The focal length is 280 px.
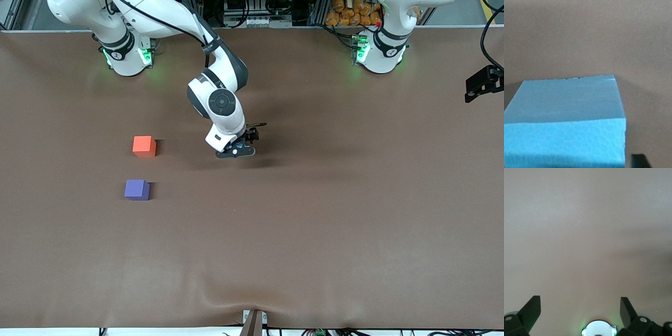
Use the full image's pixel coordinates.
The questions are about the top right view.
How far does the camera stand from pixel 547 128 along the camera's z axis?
12.4cm

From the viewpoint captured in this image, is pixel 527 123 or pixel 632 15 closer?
pixel 527 123

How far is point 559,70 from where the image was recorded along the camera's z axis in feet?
0.588

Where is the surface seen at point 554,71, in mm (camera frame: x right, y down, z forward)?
(-22, -8, 179)

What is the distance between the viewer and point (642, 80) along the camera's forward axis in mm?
182

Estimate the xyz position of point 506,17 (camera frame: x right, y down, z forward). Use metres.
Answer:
(-0.050, -0.041, 0.167)

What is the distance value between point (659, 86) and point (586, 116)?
0.073 meters

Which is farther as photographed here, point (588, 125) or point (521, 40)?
point (521, 40)

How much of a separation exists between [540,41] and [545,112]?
0.057 m

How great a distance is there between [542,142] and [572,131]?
0.56 inches

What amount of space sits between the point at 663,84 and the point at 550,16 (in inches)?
3.26

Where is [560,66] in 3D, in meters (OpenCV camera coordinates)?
(-0.018, -0.011, 0.178)

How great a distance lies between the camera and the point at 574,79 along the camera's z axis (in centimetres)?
17.6

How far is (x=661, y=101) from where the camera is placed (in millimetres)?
187

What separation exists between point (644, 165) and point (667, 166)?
0.069 meters

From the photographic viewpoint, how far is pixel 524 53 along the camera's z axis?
0.176m

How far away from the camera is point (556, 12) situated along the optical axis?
0.167 meters

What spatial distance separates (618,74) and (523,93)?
6.0 centimetres

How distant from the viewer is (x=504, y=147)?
0.416 feet

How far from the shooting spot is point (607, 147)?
12.6cm

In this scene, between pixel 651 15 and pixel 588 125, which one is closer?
pixel 588 125
